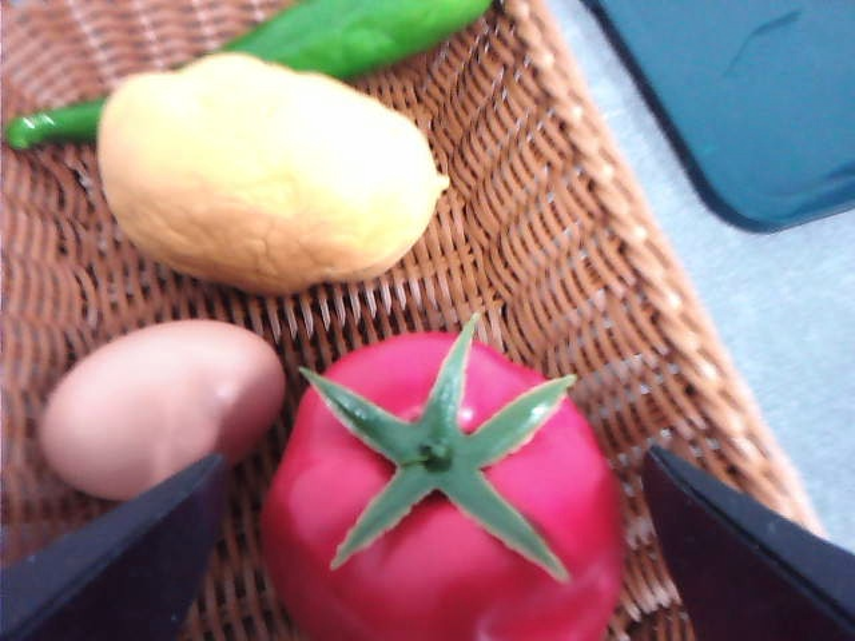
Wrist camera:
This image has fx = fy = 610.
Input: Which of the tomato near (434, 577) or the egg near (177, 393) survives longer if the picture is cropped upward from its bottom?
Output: the egg
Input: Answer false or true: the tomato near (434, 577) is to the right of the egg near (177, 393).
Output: true
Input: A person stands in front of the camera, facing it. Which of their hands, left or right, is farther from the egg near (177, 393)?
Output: left
